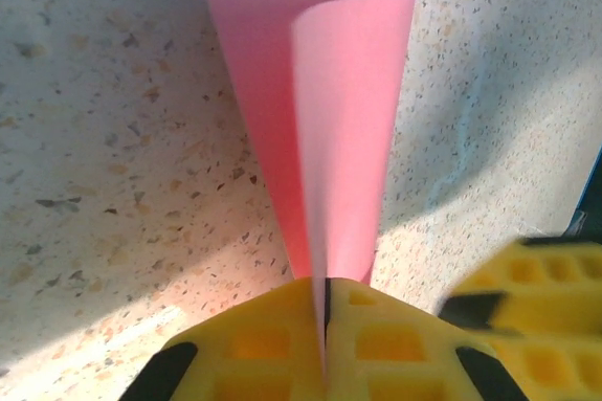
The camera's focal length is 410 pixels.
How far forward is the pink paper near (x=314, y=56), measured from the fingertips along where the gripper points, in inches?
1
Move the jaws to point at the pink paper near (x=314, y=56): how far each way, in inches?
left by 0, up by 2
